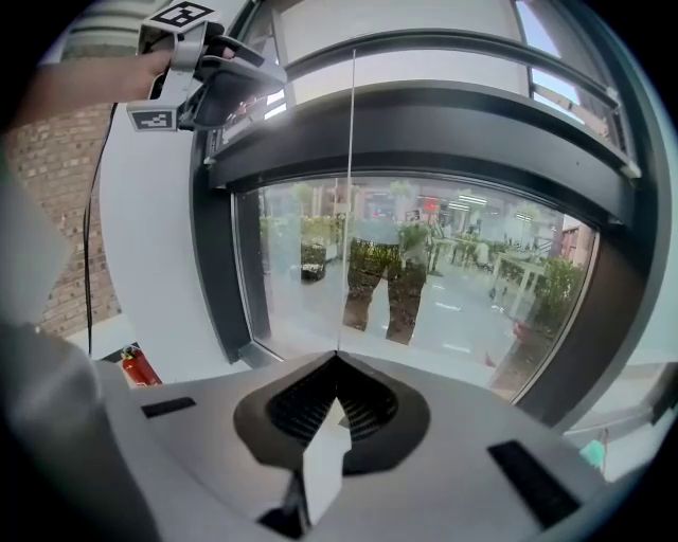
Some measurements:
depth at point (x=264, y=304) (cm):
55.4
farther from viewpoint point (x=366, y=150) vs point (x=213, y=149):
point (x=213, y=149)
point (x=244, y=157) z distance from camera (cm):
25.9
